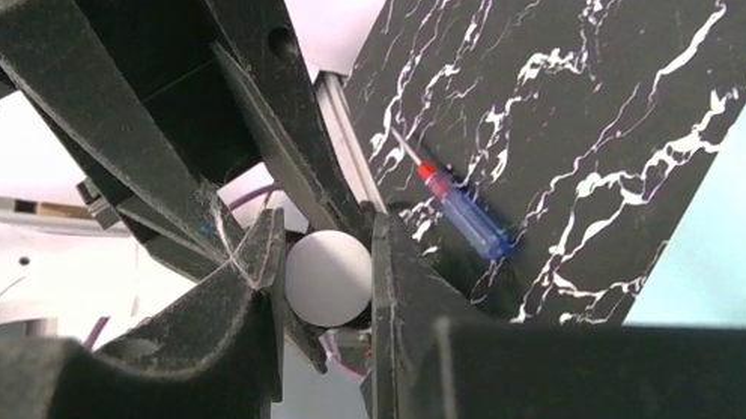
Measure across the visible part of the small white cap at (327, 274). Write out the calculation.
Real size ≈ 1.9 cm
Edges: (327, 232), (327, 326)
Size in pixels = 326 - 232 = 94 px
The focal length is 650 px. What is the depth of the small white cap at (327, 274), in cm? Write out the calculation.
Depth = focal length × real size / size in pixels = 650 × 1.9 / 94 = 13.1 cm
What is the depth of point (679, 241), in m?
0.350
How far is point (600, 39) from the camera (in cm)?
42.3
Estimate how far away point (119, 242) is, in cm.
48.6
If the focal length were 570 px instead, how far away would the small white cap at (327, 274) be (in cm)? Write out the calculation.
Depth = focal length × real size / size in pixels = 570 × 1.9 / 94 = 11.5 cm
